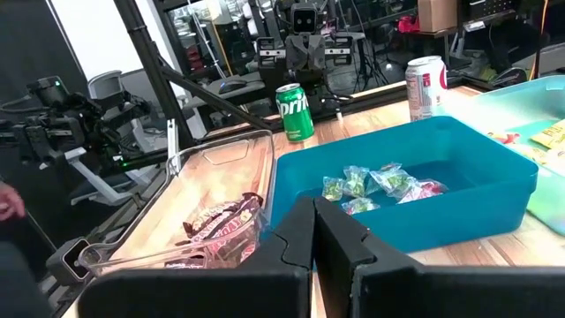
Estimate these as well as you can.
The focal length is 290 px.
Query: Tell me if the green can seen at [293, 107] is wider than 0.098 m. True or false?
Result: False
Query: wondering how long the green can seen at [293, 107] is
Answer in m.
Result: 0.125 m, roughly.
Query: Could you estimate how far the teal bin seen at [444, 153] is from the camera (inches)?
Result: About 16.6 in.
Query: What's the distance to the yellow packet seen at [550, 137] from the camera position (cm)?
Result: It's 37.9 cm away.
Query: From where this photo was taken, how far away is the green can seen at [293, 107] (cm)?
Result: Roughly 61.1 cm from the viewpoint.
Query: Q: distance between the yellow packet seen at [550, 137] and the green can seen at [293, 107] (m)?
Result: About 0.418 m, straight-line.
